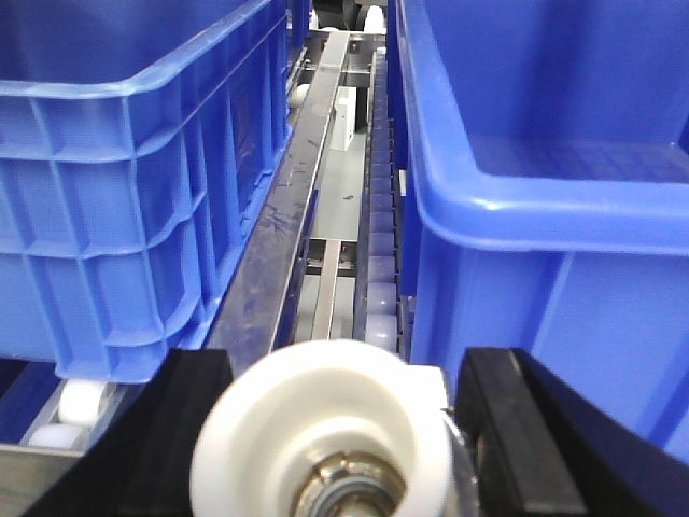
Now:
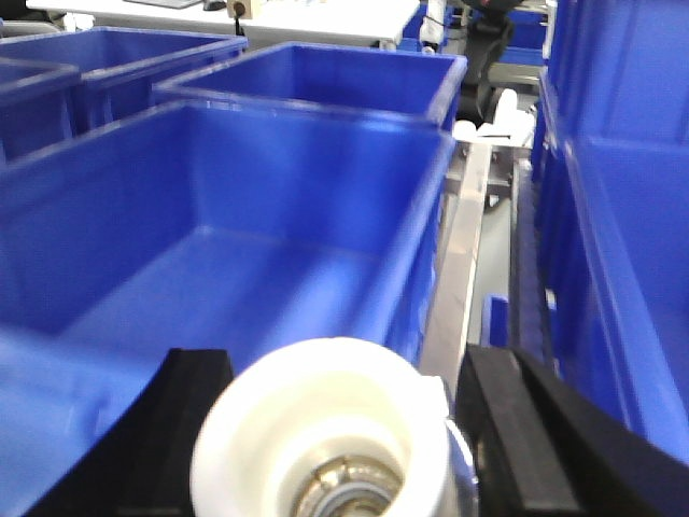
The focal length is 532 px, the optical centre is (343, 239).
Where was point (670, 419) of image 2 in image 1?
[434, 88]
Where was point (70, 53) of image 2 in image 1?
out of view
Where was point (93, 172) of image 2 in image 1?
out of view
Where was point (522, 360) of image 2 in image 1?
on the gripper
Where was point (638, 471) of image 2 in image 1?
on the gripper
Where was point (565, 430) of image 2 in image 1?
on the gripper
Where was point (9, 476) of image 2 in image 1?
out of view
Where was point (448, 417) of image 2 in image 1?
on the gripper
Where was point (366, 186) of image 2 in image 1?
hidden
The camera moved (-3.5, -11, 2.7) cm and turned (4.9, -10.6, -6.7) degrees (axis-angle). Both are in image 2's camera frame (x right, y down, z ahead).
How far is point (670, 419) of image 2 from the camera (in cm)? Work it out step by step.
Same point in image 1: (434, 88)
Lens distortion: small
With the camera's turn undone = (434, 88) rotated by (-4.9, 10.6, 6.7) degrees = (552, 147)
Shift in y = 147 - 419 = -272 px
Pixels from centre = 147 - 239 = -92 px
Depth = (focal length · move down - pixels from centre · move ahead) / shift = (532 · (-11) - (-92) · 2.7) / (-272) = (-5852 - (-248.4)) / (-272) = -5603.6 / (-272) = 20.6 cm
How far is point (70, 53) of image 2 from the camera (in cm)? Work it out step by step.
Same point in image 1: out of view, so can't triangulate
Estimated depth ≈ 92.7 cm
